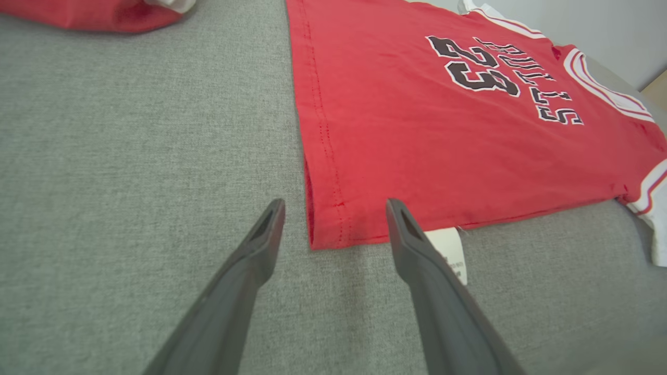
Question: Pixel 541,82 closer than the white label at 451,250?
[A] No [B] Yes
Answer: [A]

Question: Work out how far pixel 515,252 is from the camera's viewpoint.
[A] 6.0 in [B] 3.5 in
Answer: [A]

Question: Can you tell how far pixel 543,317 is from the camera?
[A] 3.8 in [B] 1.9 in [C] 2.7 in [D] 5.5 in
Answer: [D]

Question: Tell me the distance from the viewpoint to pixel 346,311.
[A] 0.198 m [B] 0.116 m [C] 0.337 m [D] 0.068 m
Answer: [B]

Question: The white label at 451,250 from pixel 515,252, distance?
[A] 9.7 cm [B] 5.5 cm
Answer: [B]

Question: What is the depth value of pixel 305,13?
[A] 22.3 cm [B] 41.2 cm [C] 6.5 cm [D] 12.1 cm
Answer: [A]

